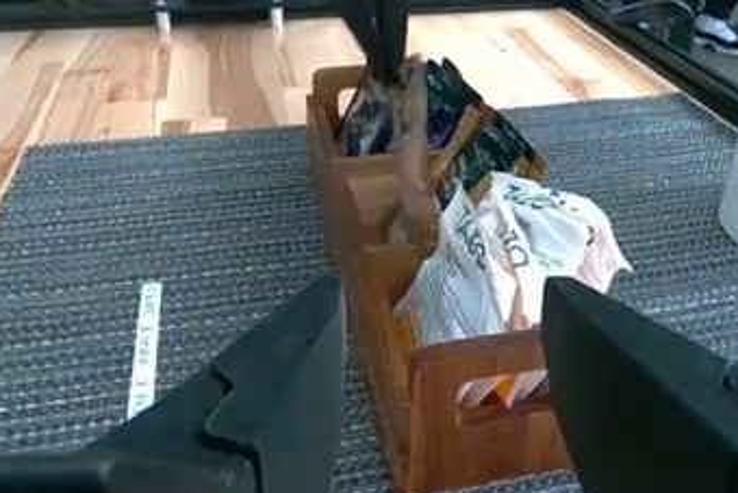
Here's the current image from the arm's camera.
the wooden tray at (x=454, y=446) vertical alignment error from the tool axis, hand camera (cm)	11 down
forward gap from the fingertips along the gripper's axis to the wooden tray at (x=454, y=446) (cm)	9
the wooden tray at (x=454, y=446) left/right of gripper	right
